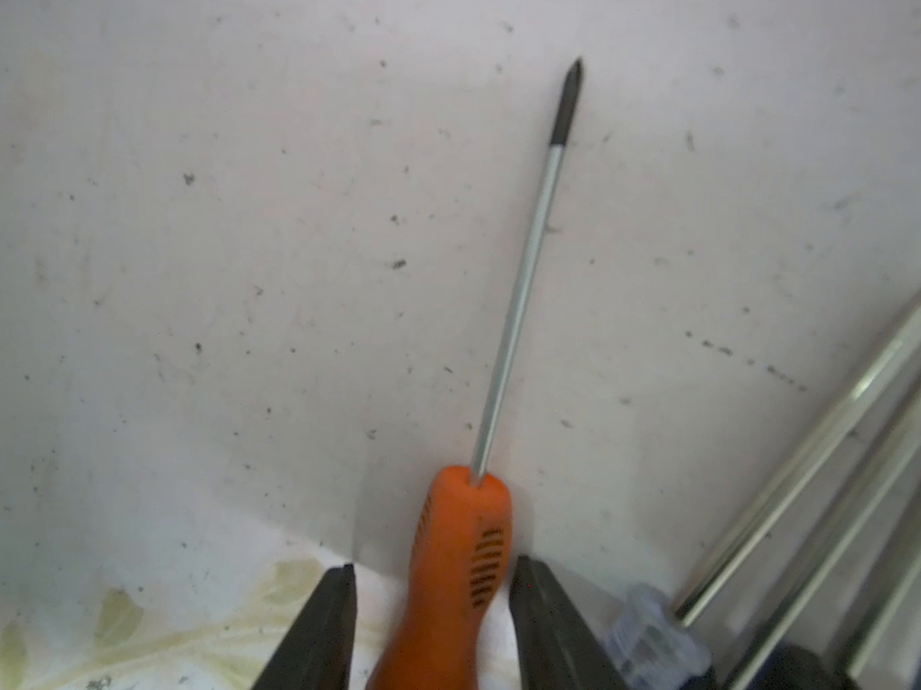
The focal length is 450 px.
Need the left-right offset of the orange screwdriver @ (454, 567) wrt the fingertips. 0.4 centimetres to the right
